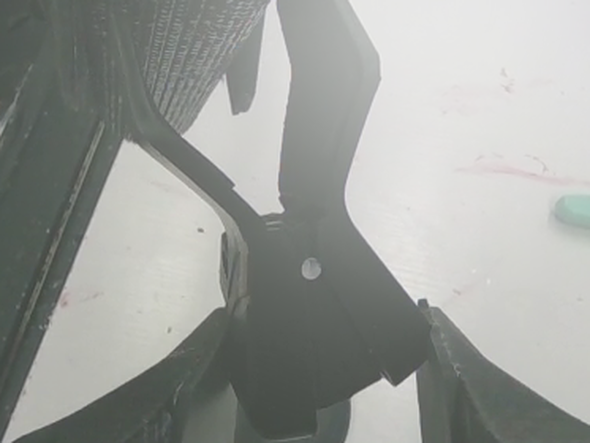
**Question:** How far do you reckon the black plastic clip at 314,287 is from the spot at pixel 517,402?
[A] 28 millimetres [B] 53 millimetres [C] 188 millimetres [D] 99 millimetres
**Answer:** B

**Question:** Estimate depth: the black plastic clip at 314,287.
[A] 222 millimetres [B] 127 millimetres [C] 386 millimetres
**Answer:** B

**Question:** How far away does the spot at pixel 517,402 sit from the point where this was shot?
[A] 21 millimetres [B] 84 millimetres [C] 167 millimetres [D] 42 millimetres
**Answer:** B

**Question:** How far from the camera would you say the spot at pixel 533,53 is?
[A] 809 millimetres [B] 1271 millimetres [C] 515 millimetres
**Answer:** C

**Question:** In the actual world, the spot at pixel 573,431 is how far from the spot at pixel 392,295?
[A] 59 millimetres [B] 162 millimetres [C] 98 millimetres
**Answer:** A

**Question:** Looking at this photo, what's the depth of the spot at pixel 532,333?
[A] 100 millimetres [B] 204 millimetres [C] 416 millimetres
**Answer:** C

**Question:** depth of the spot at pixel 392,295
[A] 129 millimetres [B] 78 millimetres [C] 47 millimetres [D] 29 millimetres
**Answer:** A

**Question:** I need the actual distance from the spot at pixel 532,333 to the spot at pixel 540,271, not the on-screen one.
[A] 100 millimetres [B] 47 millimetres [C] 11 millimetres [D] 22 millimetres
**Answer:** B

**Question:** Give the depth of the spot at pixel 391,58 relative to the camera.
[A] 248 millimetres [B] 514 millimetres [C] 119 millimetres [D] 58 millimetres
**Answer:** B

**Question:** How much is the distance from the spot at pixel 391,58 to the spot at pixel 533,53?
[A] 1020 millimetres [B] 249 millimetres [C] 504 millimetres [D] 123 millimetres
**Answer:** D

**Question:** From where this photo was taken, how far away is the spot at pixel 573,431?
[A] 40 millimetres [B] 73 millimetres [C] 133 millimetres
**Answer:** B

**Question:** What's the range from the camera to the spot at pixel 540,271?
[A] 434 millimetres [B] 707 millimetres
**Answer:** A

